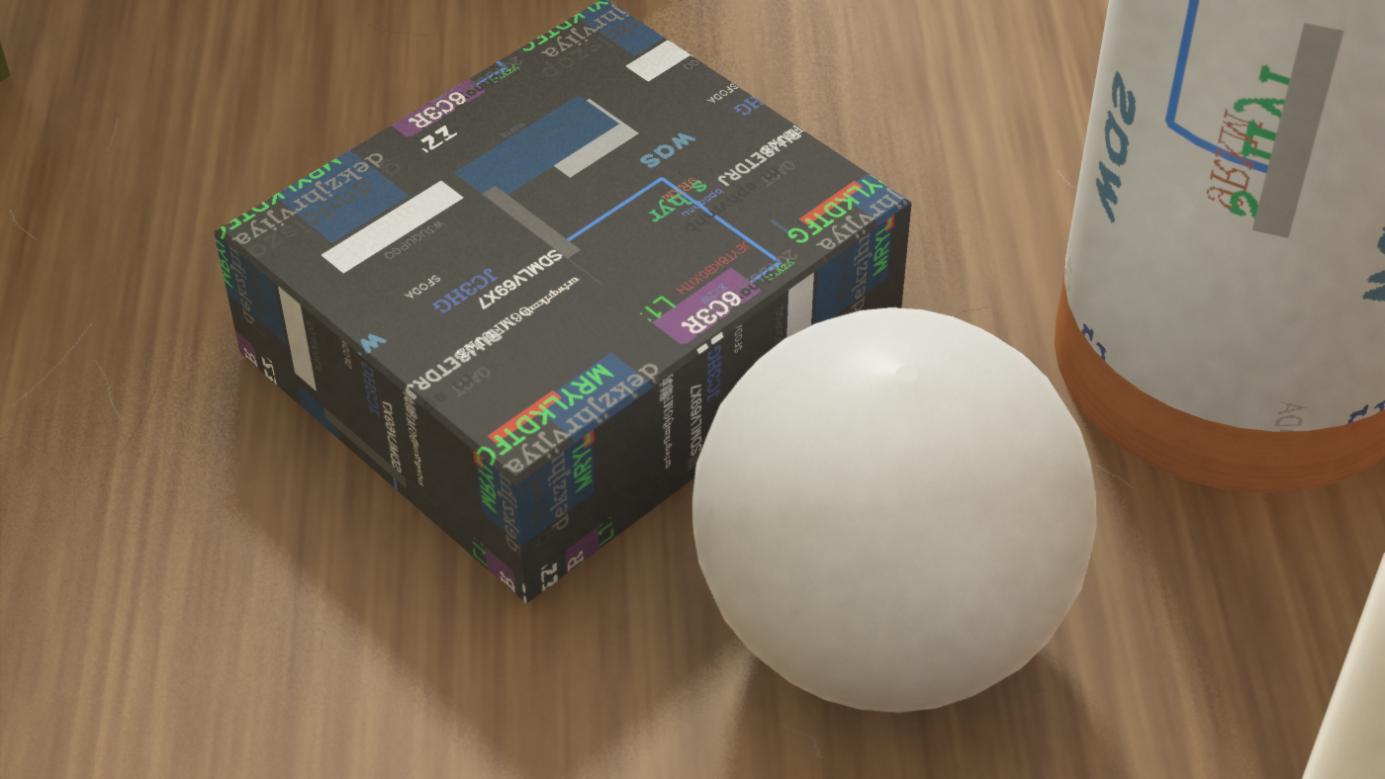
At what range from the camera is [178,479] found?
364mm

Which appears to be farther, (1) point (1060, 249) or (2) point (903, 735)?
(1) point (1060, 249)

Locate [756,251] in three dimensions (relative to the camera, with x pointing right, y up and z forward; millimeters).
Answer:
(10, 21, 356)

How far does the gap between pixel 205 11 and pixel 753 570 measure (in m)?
0.197

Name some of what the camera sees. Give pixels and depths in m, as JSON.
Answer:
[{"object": "box", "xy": [555, 285], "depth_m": 0.351}]

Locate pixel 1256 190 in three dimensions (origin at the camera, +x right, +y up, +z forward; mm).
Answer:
(78, 28, 317)

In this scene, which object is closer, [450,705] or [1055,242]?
[450,705]

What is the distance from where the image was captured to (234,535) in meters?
0.357

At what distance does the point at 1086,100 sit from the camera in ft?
1.394

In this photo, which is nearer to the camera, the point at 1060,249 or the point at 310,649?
the point at 310,649

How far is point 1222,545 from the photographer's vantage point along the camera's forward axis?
1.165 feet

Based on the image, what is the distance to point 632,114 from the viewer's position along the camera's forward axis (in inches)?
14.87

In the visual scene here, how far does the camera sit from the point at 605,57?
387 mm

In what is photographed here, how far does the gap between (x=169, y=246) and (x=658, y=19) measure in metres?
0.105

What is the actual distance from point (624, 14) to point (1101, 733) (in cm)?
14.9

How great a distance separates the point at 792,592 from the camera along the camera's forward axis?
0.302 metres

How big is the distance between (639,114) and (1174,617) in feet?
0.389

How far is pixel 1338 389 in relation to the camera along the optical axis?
345mm
